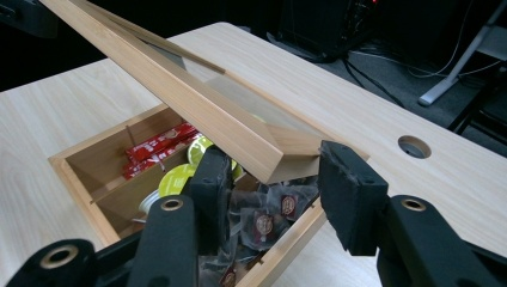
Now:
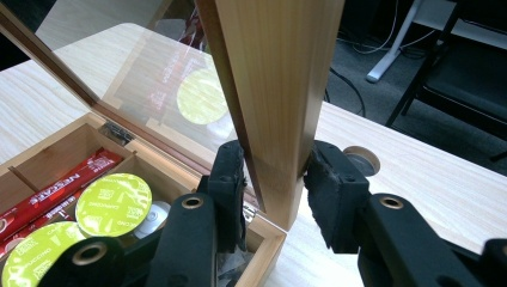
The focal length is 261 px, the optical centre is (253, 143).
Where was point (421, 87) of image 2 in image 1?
[477, 111]
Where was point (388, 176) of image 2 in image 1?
[437, 161]
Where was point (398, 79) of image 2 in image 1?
[452, 106]
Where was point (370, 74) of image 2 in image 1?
[422, 98]
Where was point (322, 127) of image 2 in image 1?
[383, 118]
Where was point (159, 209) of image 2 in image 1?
hidden
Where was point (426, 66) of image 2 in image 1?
[485, 91]
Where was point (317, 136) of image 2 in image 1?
[379, 124]
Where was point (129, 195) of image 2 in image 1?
hidden
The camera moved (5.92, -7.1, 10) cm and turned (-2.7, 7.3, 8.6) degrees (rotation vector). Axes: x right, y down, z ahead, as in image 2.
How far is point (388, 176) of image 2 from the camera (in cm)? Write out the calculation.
Match in image 1: (437, 161)
Lens distortion: small
With the camera's turn undone = (437, 161) rotated by (2.7, -7.3, -8.6) degrees = (391, 125)
Parallax in y = 125 - 176 = -51 px
Pixels from centre = 125 - 143 = -18 px
Depth = (focal length × move down - pixels from centre × move ahead) / parallax = (261 × (-7.1) - (-18) × 10) / (-51) = (-1853.1 - (-180)) / (-51) = -1673.1 / (-51) = 32.8 cm
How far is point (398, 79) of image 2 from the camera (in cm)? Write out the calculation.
Match in image 1: (452, 106)
Lens distortion: small
With the camera's turn undone = (452, 106) rotated by (2.7, -7.3, -8.6) degrees = (398, 72)
Parallax in y = 72 - 79 = -7 px, too small to triangulate
Depth ≈ 158.7 cm
